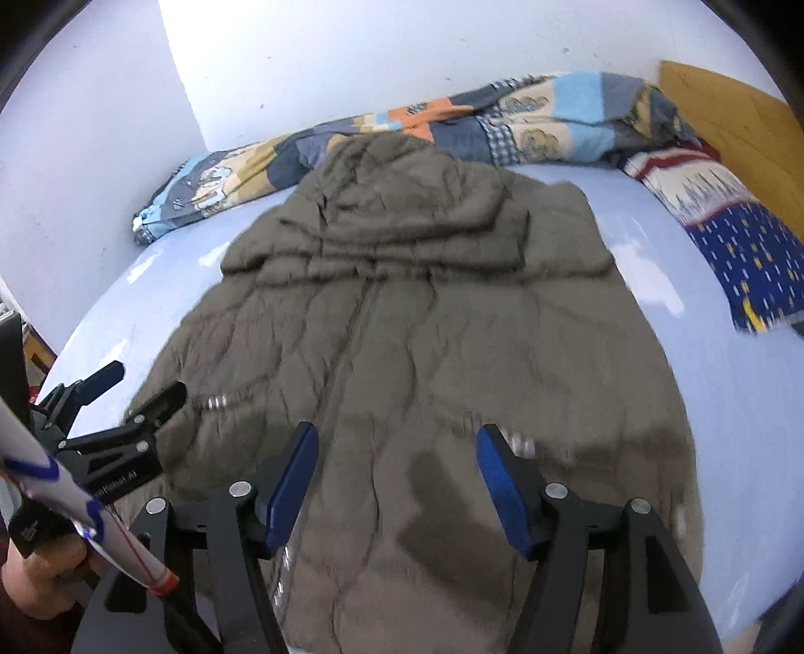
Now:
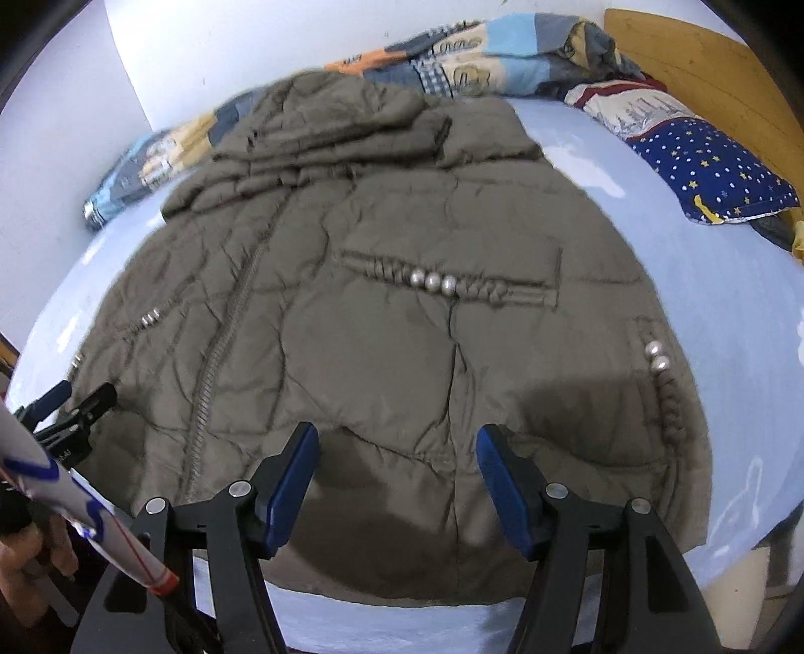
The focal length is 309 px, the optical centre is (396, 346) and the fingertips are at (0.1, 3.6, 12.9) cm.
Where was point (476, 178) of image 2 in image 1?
[557, 307]
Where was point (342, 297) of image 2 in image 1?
[434, 454]
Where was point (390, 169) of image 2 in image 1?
[470, 277]
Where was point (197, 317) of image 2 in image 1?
[277, 428]
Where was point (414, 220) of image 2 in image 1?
[500, 366]
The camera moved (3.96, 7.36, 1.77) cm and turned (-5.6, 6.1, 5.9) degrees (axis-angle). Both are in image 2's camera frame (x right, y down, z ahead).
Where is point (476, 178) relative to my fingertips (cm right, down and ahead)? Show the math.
Same point in image 1: (557, 307)
Lens distortion: too large to triangulate
Depth ~ 23.4 cm
Right of the camera ~ 7.0 cm
Down from the camera ~ -14.6 cm
Offset = (right, down, depth) - fingertips = (7.0, -14.6, 23.4) - (0.1, 3.6, 12.9) = (6.9, -18.2, 10.5) cm
Between the fingers? no
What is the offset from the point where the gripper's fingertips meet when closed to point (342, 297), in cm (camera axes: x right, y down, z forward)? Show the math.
Same point in image 1: (434, 454)
Lens distortion: small
With the camera's turn undone = (434, 454) rotated by (5.6, -6.1, -5.9) degrees = (409, 418)
Disparity in y = 418 - 297 = 121 px
Pixels from centre = 418 - 346 = 72 px
Depth = (focal length * move down - pixels from centre * move ahead) / disparity = (309 * 7.36 - 72 * 1.77) / 121 = (2274.24 - 127.44) / 121 = 2146.8 / 121 = 17.7 cm
Right of the camera = (x - centre x) * depth / focal length = (342 - 396) * 17.7 / 309 = -3.1 cm
Down from the camera = (y - centre y) * depth / focal length = (297 - 346) * 17.7 / 309 = -2.8 cm
Offset = (right, down, depth) - fingertips = (-3.1, -2.8, 17.7) - (0.1, 3.6, 12.9) = (-3.2, -6.4, 4.8) cm
Between the fingers? no
